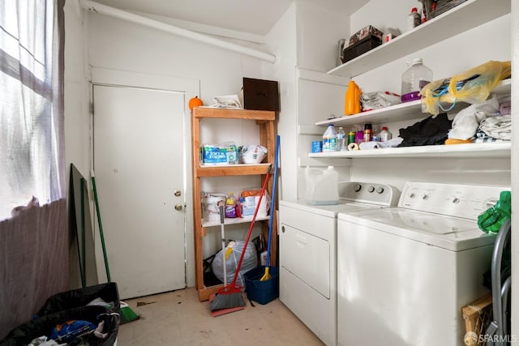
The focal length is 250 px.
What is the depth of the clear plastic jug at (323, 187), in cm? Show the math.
Opposite edges: (322, 168), (322, 204)
Real span ≈ 28.9 cm
Span in pixels = 204 − 168 = 36 px
Depth = focal length × real span ÷ span in pixels = 250 × 28.9 ÷ 36 = 200.7 cm
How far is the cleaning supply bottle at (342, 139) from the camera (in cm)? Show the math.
Opposite edges: (341, 127), (341, 151)
Real span ≈ 20.1 cm
Span in pixels = 151 − 127 = 24 px
Depth = focal length × real span ÷ span in pixels = 250 × 20.1 ÷ 24 = 209.4 cm
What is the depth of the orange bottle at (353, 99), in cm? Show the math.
Opposite edges: (353, 80), (352, 114)
Real span ≈ 27.2 cm
Span in pixels = √((353 − 352)² + (114 − 80)²) = 34 px
Depth = focal length × real span ÷ span in pixels = 250 × 27.2 ÷ 34 = 200.0 cm
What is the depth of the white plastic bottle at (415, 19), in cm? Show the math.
Opposite edges: (413, 7), (414, 28)
Real span ≈ 14.1 cm
Span in pixels = √((414 − 413)² + (28 − 7)²) = 21 px
Depth = focal length × real span ÷ span in pixels = 250 × 14.1 ÷ 21 = 167.9 cm
